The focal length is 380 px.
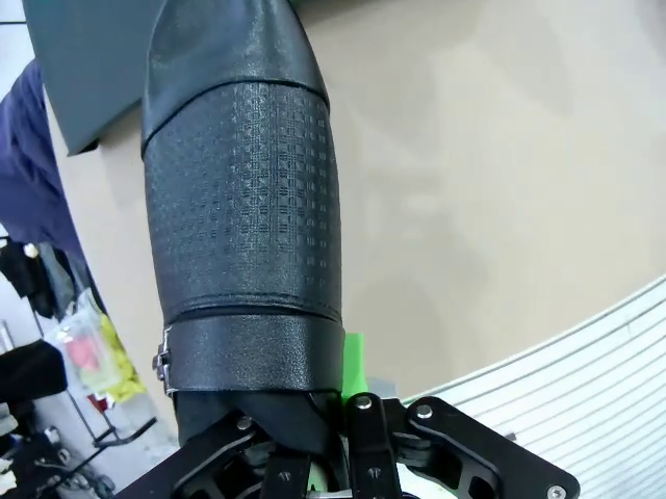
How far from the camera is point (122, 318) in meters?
0.39

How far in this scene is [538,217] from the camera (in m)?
0.30

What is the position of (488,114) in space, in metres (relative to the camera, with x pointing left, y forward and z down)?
(-0.136, 0.299, -0.124)

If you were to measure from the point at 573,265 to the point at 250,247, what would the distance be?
318 mm

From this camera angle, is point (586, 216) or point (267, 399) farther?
point (586, 216)

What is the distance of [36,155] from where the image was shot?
595 millimetres

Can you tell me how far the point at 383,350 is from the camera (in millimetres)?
342

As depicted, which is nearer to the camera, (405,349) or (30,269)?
(405,349)

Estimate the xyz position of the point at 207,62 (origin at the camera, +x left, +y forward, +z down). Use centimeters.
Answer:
(4.2, 11.0, -6.4)

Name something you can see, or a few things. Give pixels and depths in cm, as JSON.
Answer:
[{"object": "shoe", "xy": [241, 208], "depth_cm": 10.5}]

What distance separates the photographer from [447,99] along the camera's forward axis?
0.993 ft

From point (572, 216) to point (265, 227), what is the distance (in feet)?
1.01

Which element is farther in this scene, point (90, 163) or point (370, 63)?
point (90, 163)

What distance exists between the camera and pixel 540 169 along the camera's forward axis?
0.30 metres

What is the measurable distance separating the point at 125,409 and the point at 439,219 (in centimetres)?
175.1

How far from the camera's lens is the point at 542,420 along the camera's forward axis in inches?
17.76

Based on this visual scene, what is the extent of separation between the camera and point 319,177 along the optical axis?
11.5 centimetres

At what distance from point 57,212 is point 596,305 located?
1024 mm
